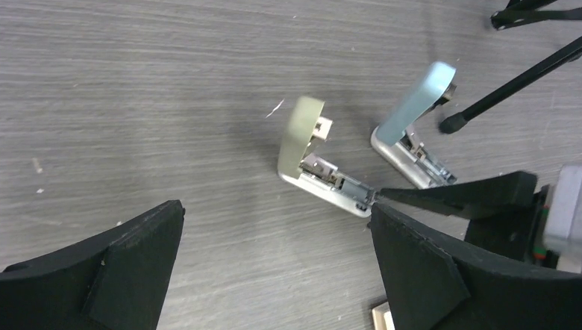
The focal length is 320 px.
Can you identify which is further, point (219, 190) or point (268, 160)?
point (268, 160)

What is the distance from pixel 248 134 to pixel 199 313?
5.98 inches

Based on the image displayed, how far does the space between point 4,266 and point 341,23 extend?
1.138 feet

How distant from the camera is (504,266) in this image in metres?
0.076

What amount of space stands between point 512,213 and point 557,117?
36.8 centimetres

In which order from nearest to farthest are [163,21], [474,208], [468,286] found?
[468,286]
[474,208]
[163,21]

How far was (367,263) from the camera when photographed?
316 mm

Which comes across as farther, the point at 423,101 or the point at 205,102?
the point at 205,102

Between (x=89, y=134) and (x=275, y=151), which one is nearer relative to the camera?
(x=89, y=134)

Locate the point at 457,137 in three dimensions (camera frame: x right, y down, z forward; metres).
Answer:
(0.197, -0.033, 0.387)

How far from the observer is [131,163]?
0.241 metres

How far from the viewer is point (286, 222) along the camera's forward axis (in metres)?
0.287

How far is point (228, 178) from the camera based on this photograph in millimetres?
270

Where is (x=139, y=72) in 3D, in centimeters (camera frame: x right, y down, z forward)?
(-11.9, -7.2, 25.0)

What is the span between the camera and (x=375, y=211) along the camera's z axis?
14.4cm

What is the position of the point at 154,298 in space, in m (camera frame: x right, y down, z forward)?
(-0.050, 0.049, 0.115)

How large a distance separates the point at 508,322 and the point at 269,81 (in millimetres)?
264

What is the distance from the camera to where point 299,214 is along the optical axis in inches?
11.53

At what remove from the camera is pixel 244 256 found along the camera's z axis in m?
0.268

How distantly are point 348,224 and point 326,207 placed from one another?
0.030 meters

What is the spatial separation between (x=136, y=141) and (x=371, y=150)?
22.0cm

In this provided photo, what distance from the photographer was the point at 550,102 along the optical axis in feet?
1.547

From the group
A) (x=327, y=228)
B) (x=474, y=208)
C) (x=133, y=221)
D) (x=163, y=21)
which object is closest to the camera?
(x=133, y=221)
